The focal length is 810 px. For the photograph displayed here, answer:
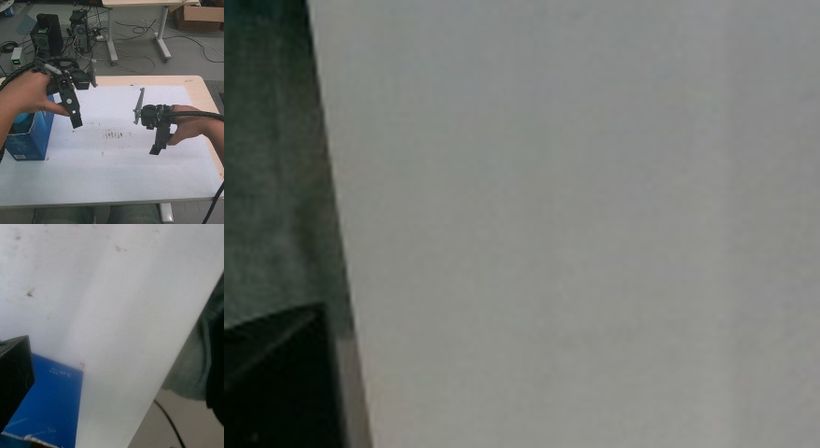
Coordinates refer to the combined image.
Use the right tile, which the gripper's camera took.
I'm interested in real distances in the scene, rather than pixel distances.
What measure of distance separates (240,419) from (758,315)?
0.532 ft

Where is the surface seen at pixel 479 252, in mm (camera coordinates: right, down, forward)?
(-11, 8, 239)

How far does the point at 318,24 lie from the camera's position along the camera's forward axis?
24.6 centimetres

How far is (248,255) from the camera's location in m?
0.357

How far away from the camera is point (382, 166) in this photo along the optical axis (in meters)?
0.245

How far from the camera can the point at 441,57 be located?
23.6 centimetres

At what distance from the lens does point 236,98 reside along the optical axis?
0.351 m

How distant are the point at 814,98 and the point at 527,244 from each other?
0.089 meters

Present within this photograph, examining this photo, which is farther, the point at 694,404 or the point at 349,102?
the point at 349,102

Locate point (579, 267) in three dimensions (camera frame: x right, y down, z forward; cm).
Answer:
(1.7, 1.2, 23.0)

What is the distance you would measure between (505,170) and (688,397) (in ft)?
0.270

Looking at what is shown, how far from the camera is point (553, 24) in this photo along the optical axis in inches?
8.86

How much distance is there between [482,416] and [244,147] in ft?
0.549

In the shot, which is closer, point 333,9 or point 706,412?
point 706,412

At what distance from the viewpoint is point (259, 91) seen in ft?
1.146

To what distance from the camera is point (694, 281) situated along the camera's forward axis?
220 millimetres

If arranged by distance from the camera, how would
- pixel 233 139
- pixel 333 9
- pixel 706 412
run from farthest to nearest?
pixel 233 139 > pixel 333 9 > pixel 706 412

